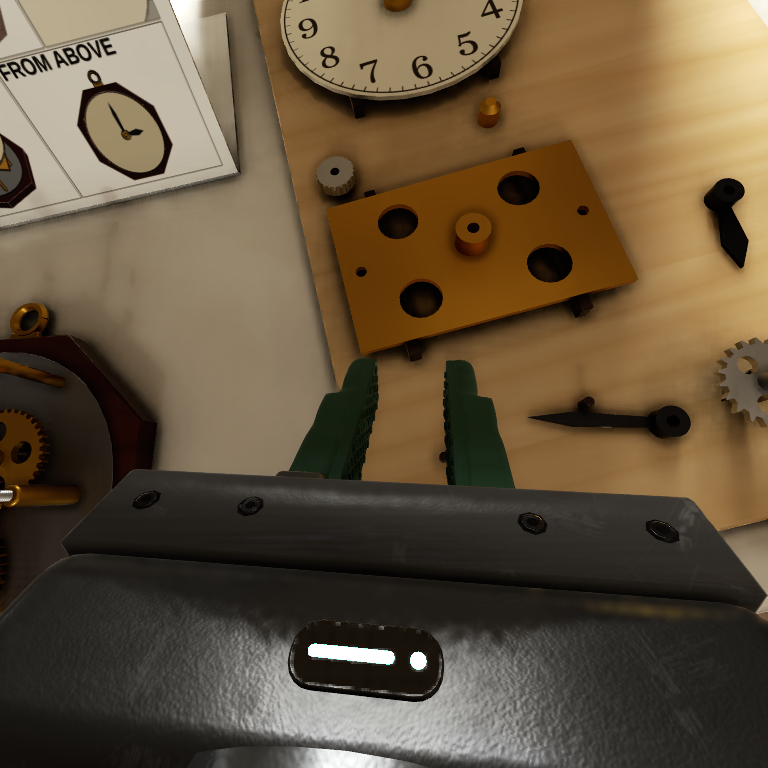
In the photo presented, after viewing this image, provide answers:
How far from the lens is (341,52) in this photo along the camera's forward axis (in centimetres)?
31.6

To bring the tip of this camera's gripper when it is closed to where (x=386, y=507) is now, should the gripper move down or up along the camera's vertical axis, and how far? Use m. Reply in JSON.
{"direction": "down", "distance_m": 0.024}

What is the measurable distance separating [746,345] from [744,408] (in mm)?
36

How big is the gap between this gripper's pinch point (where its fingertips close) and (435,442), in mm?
91

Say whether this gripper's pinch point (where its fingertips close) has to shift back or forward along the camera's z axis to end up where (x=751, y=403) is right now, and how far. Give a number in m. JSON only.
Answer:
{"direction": "forward", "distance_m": 0.042}

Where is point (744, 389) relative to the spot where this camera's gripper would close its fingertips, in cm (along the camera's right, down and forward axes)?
(18.0, 0.4, 4.5)

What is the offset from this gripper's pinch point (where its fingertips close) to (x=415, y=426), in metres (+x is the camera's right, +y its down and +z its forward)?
(0.009, 0.028, 0.084)

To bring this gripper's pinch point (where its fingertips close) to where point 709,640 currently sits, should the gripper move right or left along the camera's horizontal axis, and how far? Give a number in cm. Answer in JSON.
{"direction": "right", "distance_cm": 3.0}

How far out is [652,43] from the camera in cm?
30.4

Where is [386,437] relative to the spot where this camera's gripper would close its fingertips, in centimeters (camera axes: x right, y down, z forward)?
(-1.0, 3.5, 8.4)

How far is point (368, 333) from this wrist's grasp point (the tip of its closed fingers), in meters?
0.094

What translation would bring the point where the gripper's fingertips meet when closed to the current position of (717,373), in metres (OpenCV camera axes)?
(0.169, -0.004, 0.049)

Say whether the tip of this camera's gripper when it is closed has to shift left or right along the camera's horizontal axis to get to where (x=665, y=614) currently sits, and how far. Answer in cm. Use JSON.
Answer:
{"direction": "right", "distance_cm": 2.6}

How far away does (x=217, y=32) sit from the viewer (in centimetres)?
36.9

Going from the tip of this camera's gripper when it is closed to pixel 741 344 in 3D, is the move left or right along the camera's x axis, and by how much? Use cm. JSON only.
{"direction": "right", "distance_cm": 18.4}

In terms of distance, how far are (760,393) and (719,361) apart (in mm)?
24

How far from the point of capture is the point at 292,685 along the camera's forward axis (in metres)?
0.046

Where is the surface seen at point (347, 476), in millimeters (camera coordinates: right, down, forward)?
(-10, 25, 106)

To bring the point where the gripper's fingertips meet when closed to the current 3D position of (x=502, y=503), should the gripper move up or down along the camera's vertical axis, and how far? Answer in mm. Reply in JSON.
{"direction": "down", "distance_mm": 23}

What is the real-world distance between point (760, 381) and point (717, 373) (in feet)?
0.062
